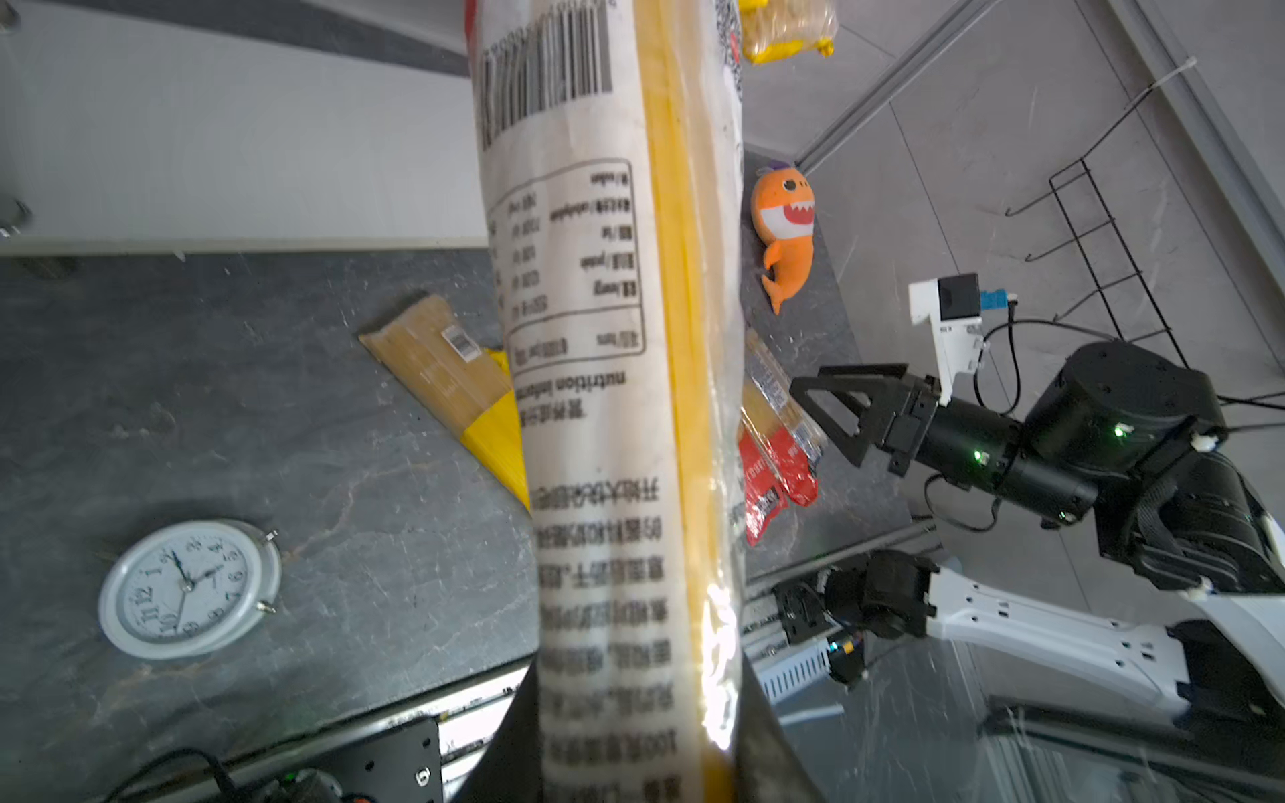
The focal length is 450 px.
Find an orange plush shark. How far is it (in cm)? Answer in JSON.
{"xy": [783, 202], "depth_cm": 74.0}
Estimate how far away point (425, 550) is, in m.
0.42
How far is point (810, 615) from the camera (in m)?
0.59
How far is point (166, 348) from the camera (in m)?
0.37
